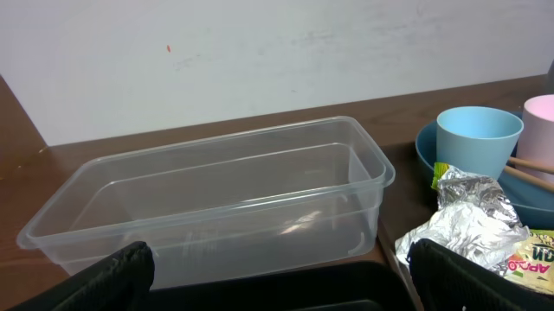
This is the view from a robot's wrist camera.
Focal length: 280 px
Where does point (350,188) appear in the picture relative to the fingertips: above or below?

Point (350,188) appears above the fingertips in the picture.

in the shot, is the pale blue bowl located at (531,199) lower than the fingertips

No.

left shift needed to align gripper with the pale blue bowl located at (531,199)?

No.

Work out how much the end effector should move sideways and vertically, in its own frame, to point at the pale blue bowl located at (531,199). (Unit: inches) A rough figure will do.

Shift 11 in to the right and 4 in down.

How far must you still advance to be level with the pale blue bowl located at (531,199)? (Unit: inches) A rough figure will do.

Looks like 7 in.

